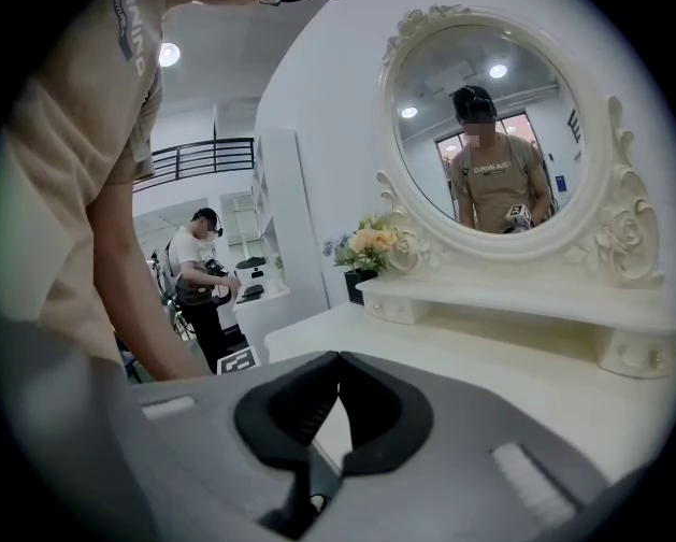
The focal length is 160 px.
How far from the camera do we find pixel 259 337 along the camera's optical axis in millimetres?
948

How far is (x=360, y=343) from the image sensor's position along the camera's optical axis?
14.05 inches

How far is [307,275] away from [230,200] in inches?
117.32

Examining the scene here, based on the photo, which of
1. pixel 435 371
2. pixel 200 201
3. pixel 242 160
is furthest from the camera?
pixel 242 160

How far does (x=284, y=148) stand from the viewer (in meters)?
0.954

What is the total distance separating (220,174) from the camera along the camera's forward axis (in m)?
2.397

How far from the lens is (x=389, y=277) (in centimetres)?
49.2

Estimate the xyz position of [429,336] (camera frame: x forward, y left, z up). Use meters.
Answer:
(0.316, -0.200, -0.143)

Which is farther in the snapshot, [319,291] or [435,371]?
[319,291]

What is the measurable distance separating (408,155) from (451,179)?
0.485ft

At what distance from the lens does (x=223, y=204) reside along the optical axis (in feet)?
8.720

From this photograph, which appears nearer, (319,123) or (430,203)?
(430,203)

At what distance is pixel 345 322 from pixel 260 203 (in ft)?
4.976

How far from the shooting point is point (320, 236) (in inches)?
39.77

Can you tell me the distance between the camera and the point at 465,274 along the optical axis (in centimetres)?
32.3

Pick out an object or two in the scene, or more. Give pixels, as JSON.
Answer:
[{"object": "oval mirror", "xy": [494, 127]}]

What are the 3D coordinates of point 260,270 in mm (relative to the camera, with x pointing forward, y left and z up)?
(2154, 1083, 7)

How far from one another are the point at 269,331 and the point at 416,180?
43.36 inches
